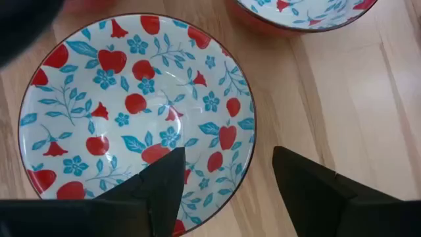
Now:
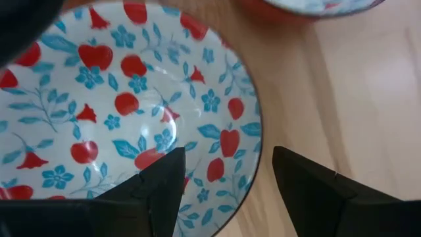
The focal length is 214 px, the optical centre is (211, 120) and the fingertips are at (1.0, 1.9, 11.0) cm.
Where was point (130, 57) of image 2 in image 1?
[141, 62]
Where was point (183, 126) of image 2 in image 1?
[185, 124]
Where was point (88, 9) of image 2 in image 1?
[111, 20]
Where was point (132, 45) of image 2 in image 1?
[144, 52]
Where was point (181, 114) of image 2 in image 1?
[184, 113]
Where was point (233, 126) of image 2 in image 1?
[231, 122]
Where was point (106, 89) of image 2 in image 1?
[118, 90]
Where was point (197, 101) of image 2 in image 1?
[198, 102]
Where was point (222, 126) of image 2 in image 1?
[221, 123]
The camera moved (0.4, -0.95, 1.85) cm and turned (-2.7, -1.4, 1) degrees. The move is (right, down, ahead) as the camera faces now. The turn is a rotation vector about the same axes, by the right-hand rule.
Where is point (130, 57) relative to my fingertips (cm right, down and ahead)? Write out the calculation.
In image 1: (141, 62)
Lens distortion: small
Corrected for the turn = (141, 62) rotated by (2.7, 1.4, -1) degrees = (145, 53)
Parallax in x = 145 - 130 = 15 px
Pixels from centre = 145 - 211 = -66 px
Depth = (focal length * move right - pixels from centre * move ahead) / parallax = (214 * 0.4 - (-66) * 1.85) / 15 = (85.6 - (-122.1)) / 15 = 207.7 / 15 = 13.8 cm
Right of the camera = (x - centre x) * depth / focal length = (130 - 211) * 13.8 / 214 = -5.2 cm
Down from the camera = (y - centre y) * depth / focal length = (57 - 120) * 13.8 / 214 = -4.1 cm
From the fingertips = (right, down, depth) - fingertips = (-5.2, -4.1, 13.8) - (1.0, 1.9, 11.0) = (-6.2, -6.0, 2.8) cm
Between the fingers? no
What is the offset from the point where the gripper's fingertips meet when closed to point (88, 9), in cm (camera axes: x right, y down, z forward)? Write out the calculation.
In image 1: (111, 20)
Lens distortion: small
Corrected for the turn = (111, 20) rotated by (2.7, 1.4, -1) degrees = (113, 10)
Parallax in x = 113 - 88 = 25 px
Pixels from centre = 113 - 211 = -98 px
Depth = (focal length * move right - pixels from centre * move ahead) / parallax = (214 * 0.4 - (-98) * 1.85) / 25 = (85.6 - (-181.3)) / 25 = 266.9 / 25 = 10.7 cm
Right of the camera ≈ -6.3 cm
Down from the camera ≈ -5.6 cm
From the fingertips = (right, down, depth) - fingertips = (-6.3, -5.6, 10.7) - (1.0, 1.9, 11.0) = (-7.3, -7.5, -0.3) cm
Between the fingers? no
